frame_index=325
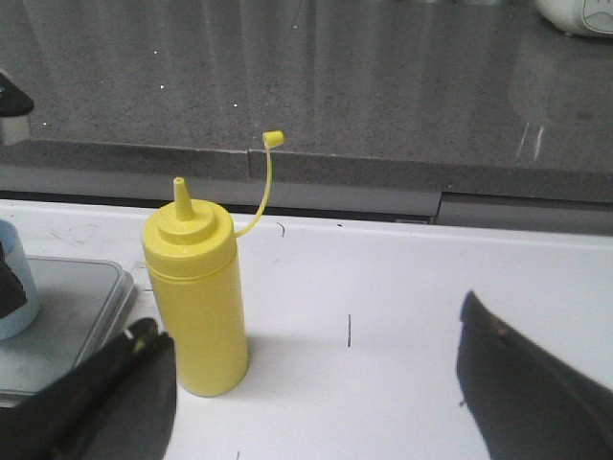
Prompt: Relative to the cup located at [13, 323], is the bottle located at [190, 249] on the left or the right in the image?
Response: right

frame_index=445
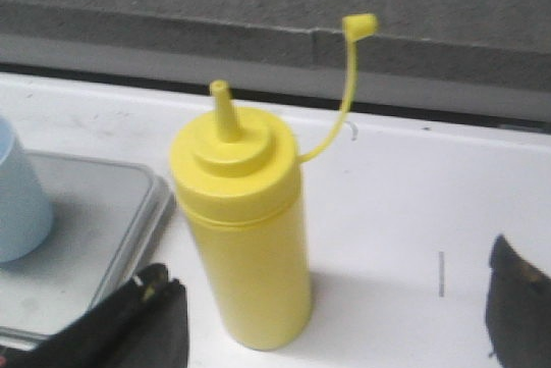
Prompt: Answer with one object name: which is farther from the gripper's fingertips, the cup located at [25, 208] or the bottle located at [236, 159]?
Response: the cup

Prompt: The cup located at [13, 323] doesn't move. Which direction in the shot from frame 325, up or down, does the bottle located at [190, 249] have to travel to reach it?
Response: down

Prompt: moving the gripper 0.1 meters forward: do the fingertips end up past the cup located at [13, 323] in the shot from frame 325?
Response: no

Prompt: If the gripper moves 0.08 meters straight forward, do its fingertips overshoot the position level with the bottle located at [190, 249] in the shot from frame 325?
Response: no

